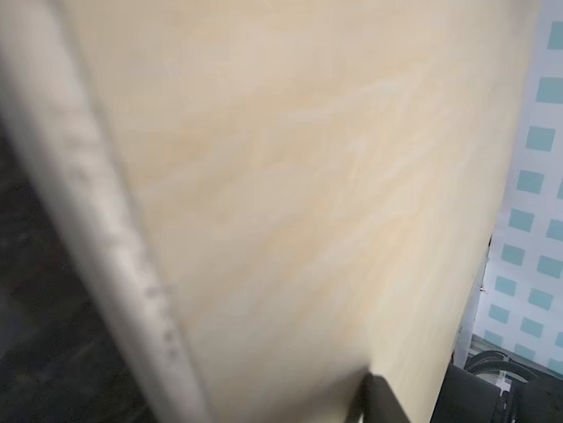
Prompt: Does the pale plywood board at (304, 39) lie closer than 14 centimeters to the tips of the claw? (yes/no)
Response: yes

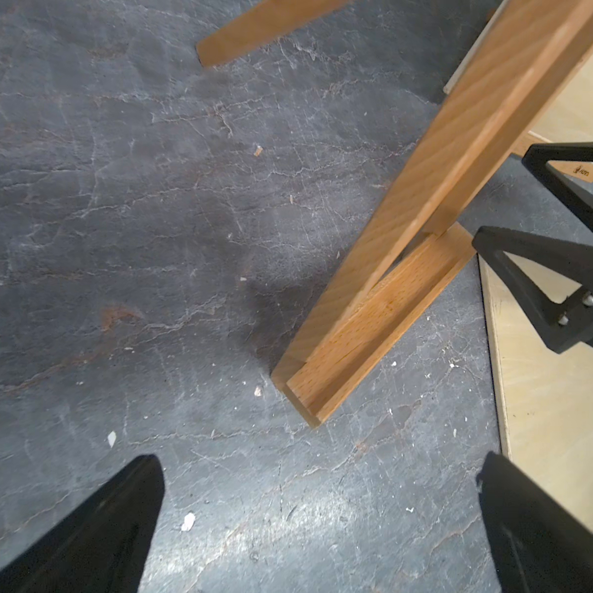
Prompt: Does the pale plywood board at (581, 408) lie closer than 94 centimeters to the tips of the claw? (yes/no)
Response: yes

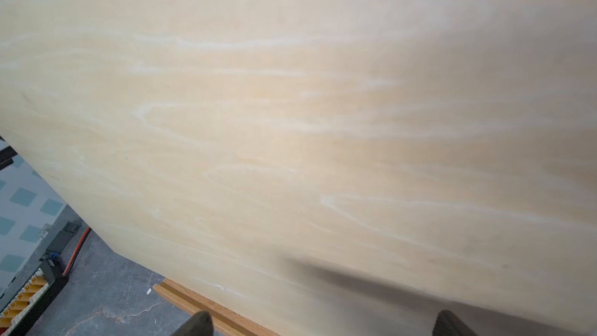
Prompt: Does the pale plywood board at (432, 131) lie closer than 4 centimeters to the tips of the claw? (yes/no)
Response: no

